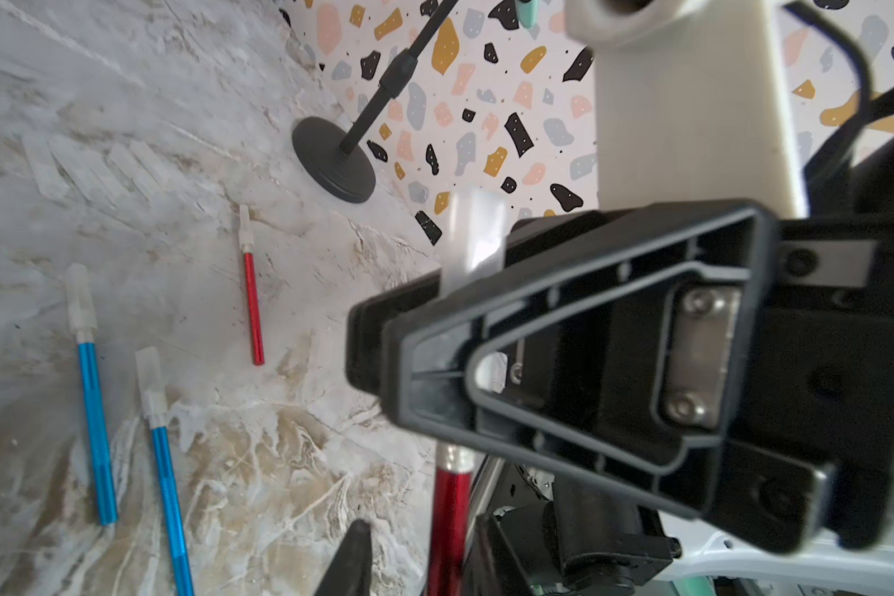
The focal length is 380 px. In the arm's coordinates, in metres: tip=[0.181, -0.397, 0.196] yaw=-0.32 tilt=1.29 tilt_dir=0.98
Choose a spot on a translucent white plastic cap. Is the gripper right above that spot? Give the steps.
Translucent white plastic cap: pixel (148, 365)
Going straight down, the gripper lands at: (416, 537)
Offset right in the picture ≈ -0.065 m
Offset up in the picture ≈ 0.109 m
Picture right, in the arm's axes = (cos(yaw), sin(yaw)) = (cos(-0.32), sin(-0.32)) = (0.949, -0.315)
Picture up, in the arm's axes = (-sin(yaw), cos(yaw)) = (0.315, 0.949)
Move = offset right × picture right + offset up × picture up = -0.065 × (0.949, -0.315) + 0.109 × (0.315, 0.949) = (-0.027, 0.124) m
Goal = tip + move = (0.181, -0.397) + (-0.027, 0.124) = (0.154, -0.273) m
Distance to move = √((-0.027)² + 0.124²) = 0.127 m
Lined up (within 0.02 m)? 0.127 ≥ 0.02, so no
